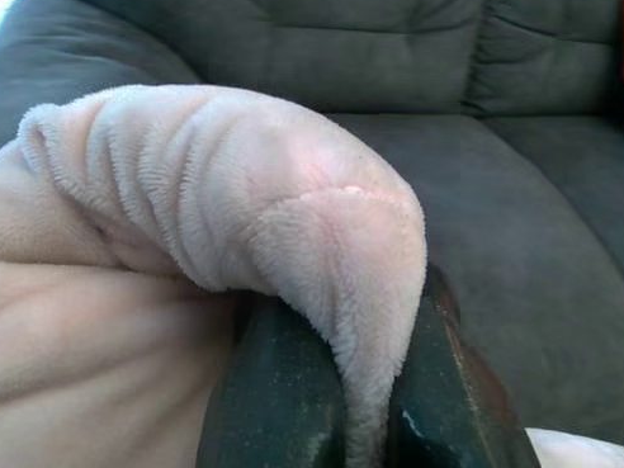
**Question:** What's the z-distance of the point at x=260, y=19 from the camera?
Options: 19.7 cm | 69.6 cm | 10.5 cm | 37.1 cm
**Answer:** 69.6 cm

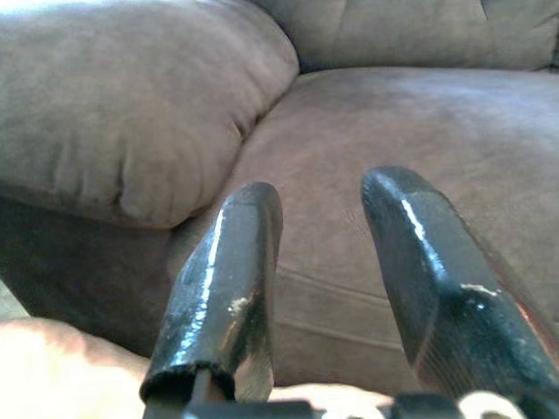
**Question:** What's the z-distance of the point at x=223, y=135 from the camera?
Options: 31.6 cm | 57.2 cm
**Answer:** 31.6 cm

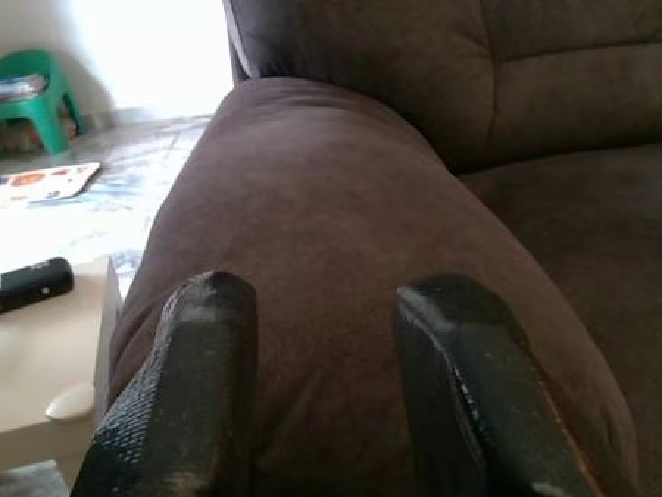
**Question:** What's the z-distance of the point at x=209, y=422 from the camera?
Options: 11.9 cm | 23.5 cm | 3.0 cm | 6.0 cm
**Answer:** 6.0 cm

